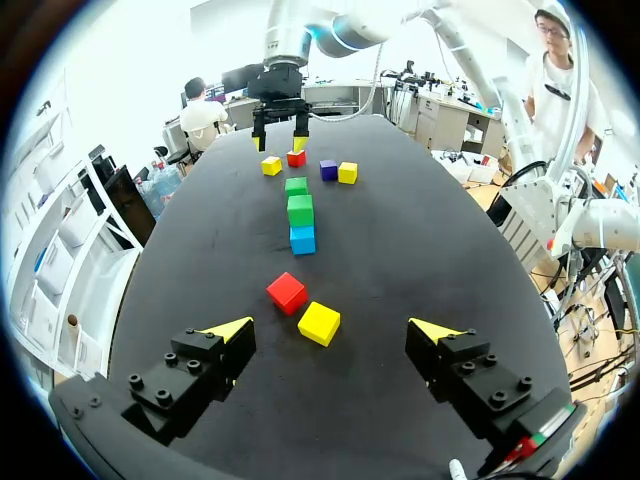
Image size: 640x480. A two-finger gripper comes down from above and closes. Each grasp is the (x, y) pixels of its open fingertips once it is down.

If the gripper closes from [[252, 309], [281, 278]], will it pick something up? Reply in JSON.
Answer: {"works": false, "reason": "slips"}

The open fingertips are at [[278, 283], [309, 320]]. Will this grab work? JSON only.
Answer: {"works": false, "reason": "blocked"}

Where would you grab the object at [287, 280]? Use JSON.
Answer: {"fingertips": [[278, 320], [297, 276]]}

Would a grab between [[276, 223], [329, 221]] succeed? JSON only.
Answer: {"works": true}

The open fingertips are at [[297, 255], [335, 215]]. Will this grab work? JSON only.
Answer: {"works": false, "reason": "slips"}

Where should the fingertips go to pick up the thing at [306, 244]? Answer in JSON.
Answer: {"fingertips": [[283, 227], [322, 224]]}

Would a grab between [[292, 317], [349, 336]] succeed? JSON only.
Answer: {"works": true}

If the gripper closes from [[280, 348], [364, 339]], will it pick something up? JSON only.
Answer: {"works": false, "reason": "slips"}

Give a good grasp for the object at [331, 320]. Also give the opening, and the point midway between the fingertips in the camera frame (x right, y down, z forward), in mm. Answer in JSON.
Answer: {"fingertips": [[298, 316], [344, 338]], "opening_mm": 54, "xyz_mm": [-9, 87, 208]}

